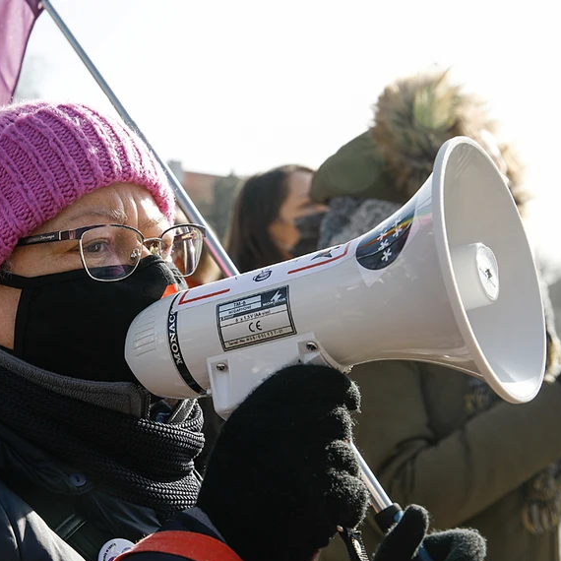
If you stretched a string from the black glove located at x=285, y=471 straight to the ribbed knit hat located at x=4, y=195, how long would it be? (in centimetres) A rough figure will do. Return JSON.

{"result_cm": 34}

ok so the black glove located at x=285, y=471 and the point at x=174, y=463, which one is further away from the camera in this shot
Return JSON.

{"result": "point at x=174, y=463"}

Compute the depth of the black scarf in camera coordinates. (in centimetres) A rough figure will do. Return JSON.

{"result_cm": 100}

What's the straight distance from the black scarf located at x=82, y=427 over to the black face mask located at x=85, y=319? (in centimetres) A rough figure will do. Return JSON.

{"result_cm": 9}

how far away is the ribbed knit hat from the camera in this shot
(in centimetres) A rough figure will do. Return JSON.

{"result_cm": 104}

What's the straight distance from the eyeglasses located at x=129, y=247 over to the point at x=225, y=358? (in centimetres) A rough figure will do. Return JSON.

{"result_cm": 15}

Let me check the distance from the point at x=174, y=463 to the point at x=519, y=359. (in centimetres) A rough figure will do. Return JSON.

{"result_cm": 29}

